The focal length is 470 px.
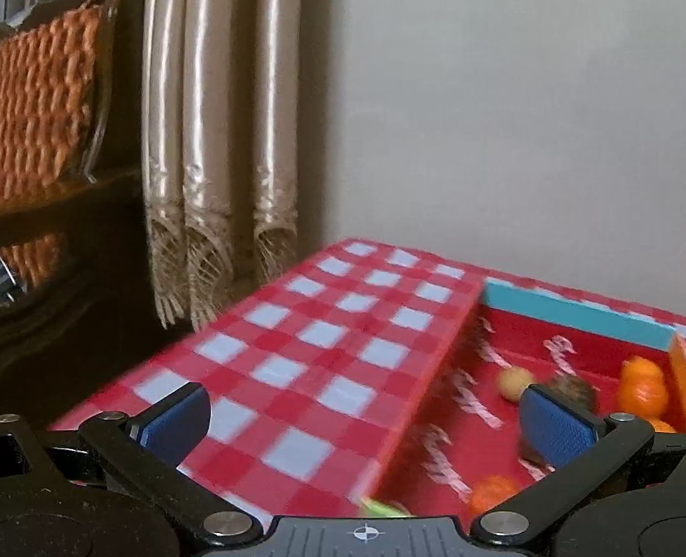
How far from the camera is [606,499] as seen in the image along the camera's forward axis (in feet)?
0.20

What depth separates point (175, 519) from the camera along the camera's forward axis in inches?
2.44

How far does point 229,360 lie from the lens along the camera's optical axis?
0.34m

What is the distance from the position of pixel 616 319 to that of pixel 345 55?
46.4 centimetres

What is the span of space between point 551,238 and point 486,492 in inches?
15.52

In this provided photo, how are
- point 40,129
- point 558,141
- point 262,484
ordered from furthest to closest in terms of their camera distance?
point 40,129 > point 558,141 > point 262,484

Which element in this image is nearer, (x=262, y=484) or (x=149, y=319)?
(x=262, y=484)

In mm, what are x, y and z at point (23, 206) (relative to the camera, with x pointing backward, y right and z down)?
(-482, -396, -87)

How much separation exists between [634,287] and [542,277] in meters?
0.12

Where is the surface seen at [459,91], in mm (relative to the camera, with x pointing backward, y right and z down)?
(-525, 138, -225)

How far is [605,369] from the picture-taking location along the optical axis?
32.9 cm

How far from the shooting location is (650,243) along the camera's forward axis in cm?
47.1

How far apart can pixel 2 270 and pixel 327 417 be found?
0.71 m

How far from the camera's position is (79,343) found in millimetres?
623

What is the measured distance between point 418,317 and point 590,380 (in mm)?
161

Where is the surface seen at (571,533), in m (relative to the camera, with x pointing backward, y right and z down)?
(-0.054, 0.032, 0.036)

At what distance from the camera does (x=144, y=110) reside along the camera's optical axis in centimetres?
57.2

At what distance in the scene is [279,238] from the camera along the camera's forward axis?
623 millimetres

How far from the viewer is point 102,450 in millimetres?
79

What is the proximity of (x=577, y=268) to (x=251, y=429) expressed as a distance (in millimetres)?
435

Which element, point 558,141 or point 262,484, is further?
point 558,141

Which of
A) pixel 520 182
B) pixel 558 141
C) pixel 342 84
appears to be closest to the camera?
pixel 558 141

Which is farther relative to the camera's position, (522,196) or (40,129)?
(40,129)
